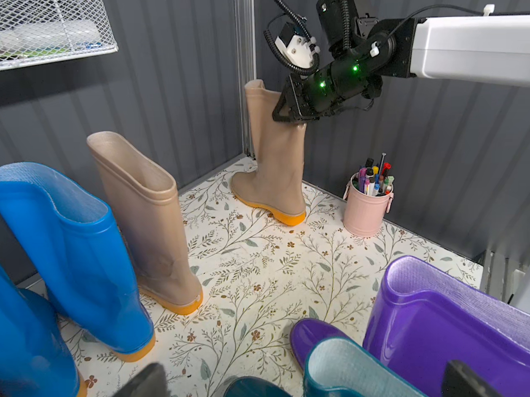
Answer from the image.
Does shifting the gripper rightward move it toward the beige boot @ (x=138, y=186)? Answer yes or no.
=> no
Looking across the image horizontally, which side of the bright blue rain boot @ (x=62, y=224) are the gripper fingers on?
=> right
